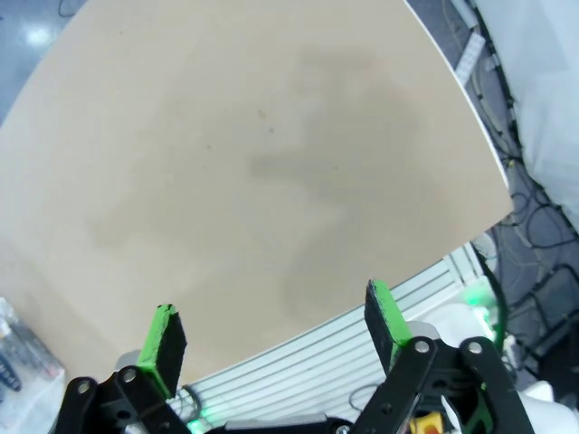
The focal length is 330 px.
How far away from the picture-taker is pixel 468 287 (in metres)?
0.622

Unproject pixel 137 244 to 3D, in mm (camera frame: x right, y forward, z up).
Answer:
(-231, 456, -31)

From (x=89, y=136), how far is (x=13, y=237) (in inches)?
12.55

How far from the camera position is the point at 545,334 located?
1343 mm

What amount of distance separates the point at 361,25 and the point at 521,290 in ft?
4.970

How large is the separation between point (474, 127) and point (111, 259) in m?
0.565

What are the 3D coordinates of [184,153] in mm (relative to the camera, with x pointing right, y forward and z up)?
(-137, 402, 91)

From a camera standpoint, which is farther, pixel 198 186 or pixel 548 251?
pixel 548 251

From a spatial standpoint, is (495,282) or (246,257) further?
(495,282)

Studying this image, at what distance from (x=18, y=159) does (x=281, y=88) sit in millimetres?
479

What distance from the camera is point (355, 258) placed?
43.4 cm

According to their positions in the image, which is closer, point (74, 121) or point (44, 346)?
point (74, 121)

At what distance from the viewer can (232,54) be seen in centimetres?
35.4

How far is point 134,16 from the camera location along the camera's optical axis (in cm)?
33.9

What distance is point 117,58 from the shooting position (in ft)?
1.186

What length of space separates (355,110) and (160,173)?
0.265 meters

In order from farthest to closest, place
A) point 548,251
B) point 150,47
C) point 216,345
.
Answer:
point 548,251
point 216,345
point 150,47

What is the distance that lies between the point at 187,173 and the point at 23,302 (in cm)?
54.6

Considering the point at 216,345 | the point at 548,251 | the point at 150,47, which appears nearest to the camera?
the point at 150,47

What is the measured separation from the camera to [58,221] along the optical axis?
0.459 m

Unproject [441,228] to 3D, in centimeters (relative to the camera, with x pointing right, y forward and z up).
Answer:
(20.5, 41.1, -0.6)

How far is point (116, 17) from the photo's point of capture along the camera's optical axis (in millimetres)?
340

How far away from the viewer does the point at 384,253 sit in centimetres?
42.9
